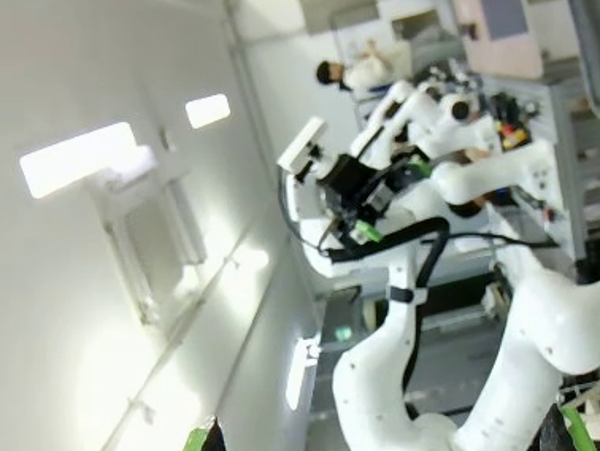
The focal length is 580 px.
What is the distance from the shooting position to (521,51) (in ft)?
5.739

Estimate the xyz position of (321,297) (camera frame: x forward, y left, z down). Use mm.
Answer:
(6480, -235, 806)

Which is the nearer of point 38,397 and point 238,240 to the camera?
point 38,397

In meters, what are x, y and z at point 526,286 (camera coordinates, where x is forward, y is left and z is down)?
(0.789, -0.324, 0.085)

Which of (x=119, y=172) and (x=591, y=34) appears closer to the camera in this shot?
(x=591, y=34)

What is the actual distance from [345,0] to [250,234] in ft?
9.673

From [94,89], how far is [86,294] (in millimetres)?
1161

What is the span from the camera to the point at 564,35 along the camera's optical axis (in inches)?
58.91

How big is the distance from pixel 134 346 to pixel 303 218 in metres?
2.062

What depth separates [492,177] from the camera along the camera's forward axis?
1843mm

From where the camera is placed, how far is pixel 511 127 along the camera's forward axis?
212.5cm

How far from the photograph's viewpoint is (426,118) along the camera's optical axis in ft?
6.274

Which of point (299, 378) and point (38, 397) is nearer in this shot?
point (38, 397)

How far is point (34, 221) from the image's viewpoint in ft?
7.071

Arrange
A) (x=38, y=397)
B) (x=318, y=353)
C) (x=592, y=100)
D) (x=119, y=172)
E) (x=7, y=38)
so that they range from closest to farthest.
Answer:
1. (x=592, y=100)
2. (x=38, y=397)
3. (x=7, y=38)
4. (x=119, y=172)
5. (x=318, y=353)

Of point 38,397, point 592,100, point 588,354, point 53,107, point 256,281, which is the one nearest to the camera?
point 588,354

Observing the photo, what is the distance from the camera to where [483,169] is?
1.855 m

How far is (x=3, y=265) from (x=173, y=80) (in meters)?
2.484

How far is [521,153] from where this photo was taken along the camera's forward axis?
6.110 feet

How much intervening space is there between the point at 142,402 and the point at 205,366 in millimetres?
797

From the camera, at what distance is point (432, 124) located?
192.0 centimetres

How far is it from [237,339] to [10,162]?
2156 millimetres

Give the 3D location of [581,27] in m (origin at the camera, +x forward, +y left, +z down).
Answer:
(0.754, -0.405, -0.300)
